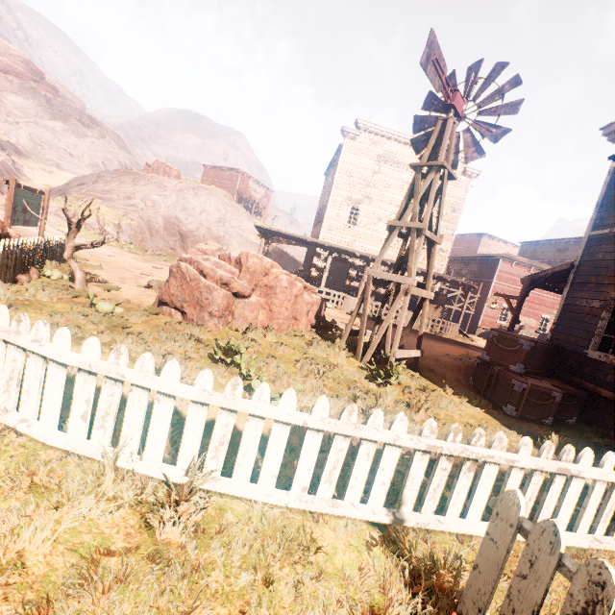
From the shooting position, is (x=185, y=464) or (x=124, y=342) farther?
(x=124, y=342)

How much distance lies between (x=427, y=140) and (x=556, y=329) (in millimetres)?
6773

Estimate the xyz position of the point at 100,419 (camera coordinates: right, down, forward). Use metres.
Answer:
(-1.75, 0.95, 2.60)

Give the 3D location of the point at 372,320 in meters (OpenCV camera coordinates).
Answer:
(3.87, 0.77, 18.36)

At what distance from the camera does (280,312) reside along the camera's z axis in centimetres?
856

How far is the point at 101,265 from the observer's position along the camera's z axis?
41.1ft

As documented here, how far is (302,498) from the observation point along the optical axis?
2.63m

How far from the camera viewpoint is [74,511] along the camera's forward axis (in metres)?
2.14

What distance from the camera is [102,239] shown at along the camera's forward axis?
7.47 meters

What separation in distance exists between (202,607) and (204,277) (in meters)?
6.61

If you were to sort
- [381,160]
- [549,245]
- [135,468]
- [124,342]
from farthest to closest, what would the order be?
[549,245] → [381,160] → [124,342] → [135,468]

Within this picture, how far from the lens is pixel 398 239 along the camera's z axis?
75.6ft

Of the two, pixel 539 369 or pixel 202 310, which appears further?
pixel 539 369

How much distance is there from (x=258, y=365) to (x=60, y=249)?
881cm

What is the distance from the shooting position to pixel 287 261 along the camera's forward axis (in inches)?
1547

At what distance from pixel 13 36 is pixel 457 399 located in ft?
424

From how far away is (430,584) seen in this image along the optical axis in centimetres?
224

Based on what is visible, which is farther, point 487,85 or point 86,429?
point 487,85

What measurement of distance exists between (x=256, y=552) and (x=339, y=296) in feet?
58.8

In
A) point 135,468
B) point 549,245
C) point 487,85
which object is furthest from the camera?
point 549,245

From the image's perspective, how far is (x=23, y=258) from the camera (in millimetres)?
7328

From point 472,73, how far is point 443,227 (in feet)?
53.5

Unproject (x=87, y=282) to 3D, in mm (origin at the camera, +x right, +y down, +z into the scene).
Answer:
(-6399, -714, 8961)
